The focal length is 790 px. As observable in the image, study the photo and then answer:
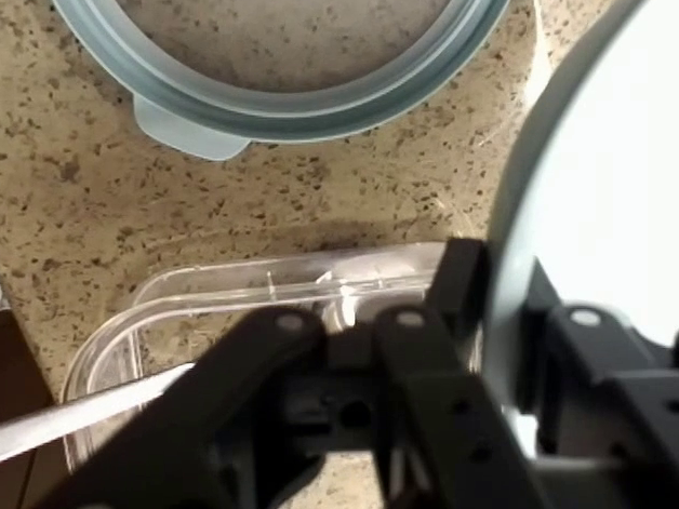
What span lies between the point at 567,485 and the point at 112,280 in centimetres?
26.9

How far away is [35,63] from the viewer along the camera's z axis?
296 mm

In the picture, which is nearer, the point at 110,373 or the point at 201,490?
the point at 201,490

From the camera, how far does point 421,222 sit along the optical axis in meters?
0.351

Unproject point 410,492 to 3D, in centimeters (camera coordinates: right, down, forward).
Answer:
(0.8, 2.8, 9.4)

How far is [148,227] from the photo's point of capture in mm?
329

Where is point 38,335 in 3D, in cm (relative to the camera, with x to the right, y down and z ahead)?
(-12.7, 3.4, 33.8)

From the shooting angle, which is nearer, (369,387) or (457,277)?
(369,387)

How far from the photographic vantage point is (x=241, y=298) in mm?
347

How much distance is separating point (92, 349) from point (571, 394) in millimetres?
255

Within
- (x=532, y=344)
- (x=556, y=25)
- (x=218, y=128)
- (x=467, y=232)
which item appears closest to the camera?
(x=532, y=344)

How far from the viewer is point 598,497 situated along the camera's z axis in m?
0.093

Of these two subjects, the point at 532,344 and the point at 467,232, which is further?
the point at 467,232

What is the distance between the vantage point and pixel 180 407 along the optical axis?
10.6 cm

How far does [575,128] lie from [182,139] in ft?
0.663

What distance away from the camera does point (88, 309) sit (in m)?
0.337

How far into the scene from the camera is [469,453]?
0.299 feet

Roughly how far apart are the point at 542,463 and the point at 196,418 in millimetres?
44

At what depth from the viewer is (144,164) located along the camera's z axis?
0.318m

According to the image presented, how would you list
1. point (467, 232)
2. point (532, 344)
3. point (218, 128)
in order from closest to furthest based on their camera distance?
1. point (532, 344)
2. point (218, 128)
3. point (467, 232)

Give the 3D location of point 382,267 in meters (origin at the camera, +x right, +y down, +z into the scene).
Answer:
(0.019, 0.006, 0.354)

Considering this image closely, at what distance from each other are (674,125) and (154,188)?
208 mm

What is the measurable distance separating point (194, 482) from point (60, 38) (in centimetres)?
24.5
